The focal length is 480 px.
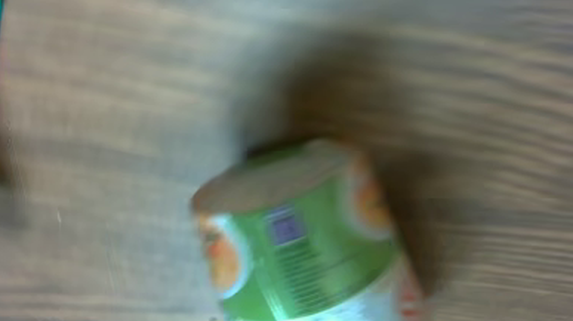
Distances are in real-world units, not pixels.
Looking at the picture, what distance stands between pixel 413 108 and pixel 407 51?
0.03 metres

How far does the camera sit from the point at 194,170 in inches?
9.05

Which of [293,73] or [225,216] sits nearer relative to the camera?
[225,216]

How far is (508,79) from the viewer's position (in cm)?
19.4

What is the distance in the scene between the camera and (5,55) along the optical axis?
0.22 meters

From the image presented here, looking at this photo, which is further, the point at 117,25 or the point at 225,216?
the point at 117,25

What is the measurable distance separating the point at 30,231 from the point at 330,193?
0.18 meters

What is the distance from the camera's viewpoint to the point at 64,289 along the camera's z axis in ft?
0.89

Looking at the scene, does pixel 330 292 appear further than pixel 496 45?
No

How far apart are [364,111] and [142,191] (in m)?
0.12

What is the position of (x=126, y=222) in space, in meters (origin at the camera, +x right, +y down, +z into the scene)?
(-0.082, 0.032, 0.247)

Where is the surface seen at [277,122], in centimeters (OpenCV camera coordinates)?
(-0.4, -1.7, 21.5)

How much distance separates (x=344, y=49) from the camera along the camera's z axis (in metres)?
0.20

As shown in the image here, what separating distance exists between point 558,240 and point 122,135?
0.21m

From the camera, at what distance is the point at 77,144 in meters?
0.23

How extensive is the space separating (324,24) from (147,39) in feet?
0.25

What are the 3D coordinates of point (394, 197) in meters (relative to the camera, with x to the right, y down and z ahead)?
(0.050, 0.017, 0.221)

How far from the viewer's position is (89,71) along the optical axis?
8.56 inches

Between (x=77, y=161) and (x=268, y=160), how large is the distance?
102mm

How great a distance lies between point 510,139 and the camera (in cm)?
20.4

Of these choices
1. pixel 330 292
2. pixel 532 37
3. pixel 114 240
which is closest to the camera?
pixel 330 292

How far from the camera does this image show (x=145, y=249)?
25.2 cm

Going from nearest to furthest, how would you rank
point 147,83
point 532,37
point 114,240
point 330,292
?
1. point 330,292
2. point 532,37
3. point 147,83
4. point 114,240
